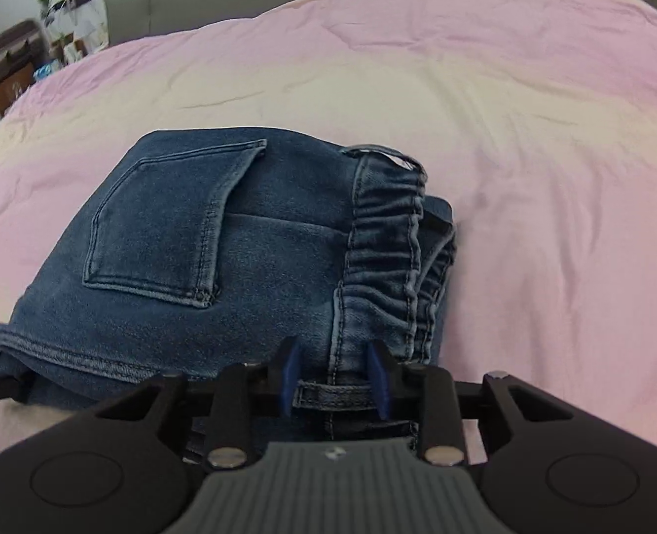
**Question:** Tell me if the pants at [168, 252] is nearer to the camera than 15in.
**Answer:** Yes

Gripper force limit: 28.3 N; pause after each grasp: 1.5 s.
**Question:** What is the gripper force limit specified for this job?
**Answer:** The specified gripper force limit is 28.3 N.

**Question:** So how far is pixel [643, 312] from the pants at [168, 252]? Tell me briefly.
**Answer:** Somewhere around 11.4in.

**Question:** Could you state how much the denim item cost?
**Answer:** The price of the denim item cannot be determined from the photo.

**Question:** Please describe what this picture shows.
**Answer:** A black gripper with two blue-tipped fingers is positioned at a folded blue denim garment lying on a pink and pale yellow bed covering.

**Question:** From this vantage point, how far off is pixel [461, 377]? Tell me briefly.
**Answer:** About 7.2in from the camera.

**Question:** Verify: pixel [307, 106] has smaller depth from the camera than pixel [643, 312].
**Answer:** No

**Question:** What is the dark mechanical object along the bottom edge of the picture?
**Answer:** A two-fingered gripper.

